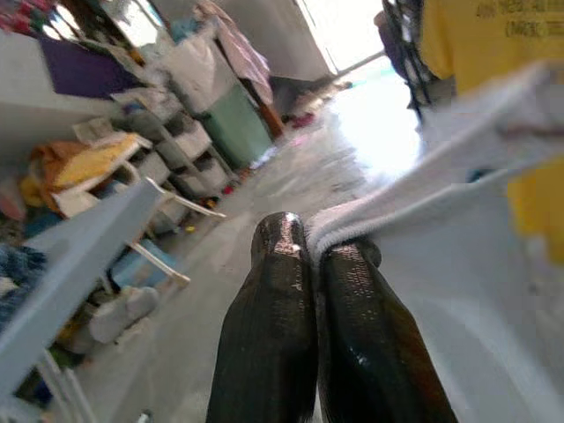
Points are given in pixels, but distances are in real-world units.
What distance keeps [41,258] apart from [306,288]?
657 millimetres

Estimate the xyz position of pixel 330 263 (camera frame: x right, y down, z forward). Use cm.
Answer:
(1.0, 1.1, 7.4)

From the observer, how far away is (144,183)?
27.22 inches

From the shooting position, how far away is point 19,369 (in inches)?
16.29

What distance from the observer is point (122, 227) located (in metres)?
0.618

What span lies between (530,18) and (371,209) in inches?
25.98

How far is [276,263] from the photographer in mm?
71

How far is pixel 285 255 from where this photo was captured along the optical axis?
74 mm

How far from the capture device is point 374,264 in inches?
2.94

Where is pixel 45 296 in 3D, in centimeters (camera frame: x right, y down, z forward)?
(-31.6, 11.4, 47.0)

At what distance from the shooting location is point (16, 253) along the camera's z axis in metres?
0.544

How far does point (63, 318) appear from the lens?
0.475 meters

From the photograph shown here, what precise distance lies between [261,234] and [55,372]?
0.841 metres

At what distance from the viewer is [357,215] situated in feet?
0.283

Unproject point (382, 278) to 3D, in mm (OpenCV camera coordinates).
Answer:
(19, 13, 70)

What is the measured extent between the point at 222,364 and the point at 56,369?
863 millimetres
